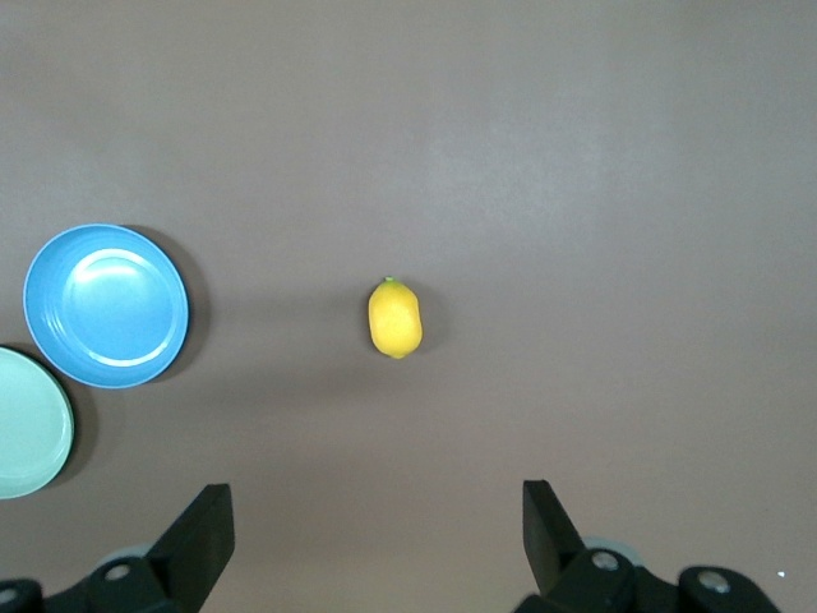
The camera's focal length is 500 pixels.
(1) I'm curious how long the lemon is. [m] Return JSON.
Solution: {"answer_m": 0.093}
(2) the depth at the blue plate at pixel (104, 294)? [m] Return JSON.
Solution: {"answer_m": 0.595}
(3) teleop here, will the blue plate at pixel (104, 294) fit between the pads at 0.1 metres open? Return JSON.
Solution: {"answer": false}
